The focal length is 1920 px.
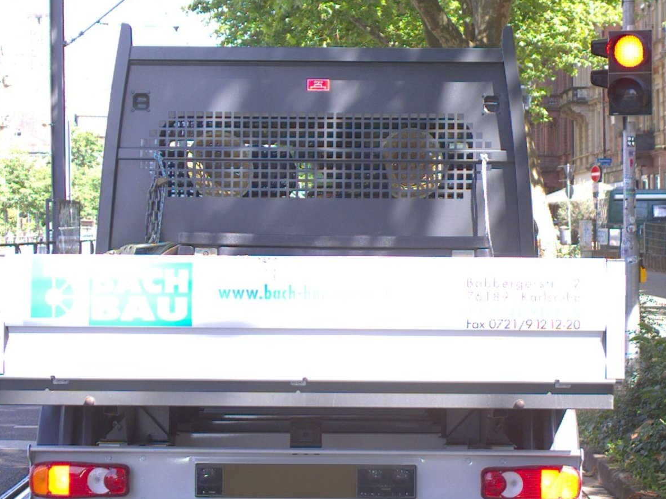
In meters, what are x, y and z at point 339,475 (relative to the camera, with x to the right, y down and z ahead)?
(0.02, 0.78, 6.66)

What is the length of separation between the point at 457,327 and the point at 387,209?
2.47 meters

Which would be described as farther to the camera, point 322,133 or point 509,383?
point 322,133

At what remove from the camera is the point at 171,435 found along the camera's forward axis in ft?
22.7

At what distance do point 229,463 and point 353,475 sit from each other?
0.43m

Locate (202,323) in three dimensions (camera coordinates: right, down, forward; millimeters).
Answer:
(-424, 240, 6250)

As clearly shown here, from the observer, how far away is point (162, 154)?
868cm

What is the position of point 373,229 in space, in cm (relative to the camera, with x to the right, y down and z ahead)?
(18, -9, 865)

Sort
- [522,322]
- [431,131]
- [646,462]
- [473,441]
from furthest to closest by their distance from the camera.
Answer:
1. [646,462]
2. [431,131]
3. [473,441]
4. [522,322]

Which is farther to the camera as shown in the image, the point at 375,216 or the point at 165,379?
the point at 375,216

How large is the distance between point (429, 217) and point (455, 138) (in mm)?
379

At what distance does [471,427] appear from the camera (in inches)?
271

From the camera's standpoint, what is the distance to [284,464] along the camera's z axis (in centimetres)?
661

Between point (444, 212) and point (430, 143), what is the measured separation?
12.6 inches

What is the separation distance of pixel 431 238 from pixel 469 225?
0.19 metres

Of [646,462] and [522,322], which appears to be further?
[646,462]

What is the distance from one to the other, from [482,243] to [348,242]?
0.60 metres

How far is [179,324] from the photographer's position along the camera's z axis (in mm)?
6237

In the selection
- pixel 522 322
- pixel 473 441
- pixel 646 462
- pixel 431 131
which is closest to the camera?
pixel 522 322

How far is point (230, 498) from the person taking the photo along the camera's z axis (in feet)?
21.8

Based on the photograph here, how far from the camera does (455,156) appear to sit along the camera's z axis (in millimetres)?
8656

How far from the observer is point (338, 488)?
21.9 ft

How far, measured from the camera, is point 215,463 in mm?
6619
